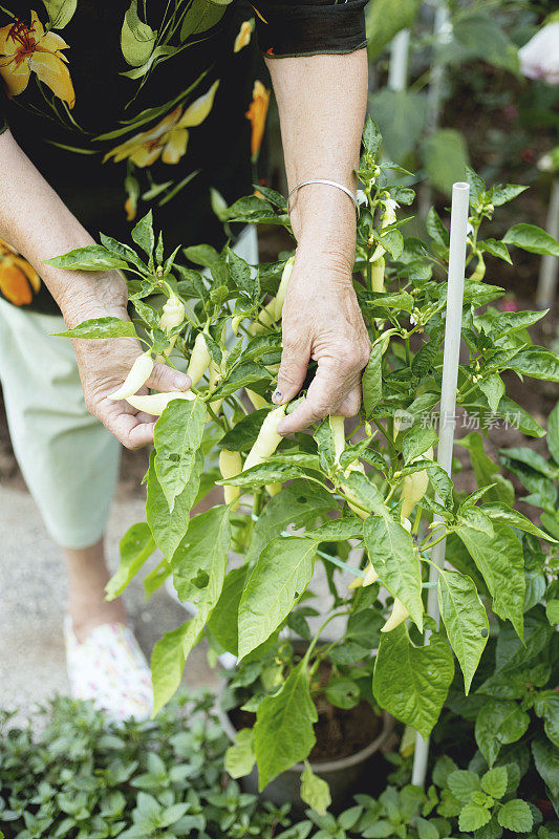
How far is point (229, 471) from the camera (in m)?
0.874
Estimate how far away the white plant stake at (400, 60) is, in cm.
223.4
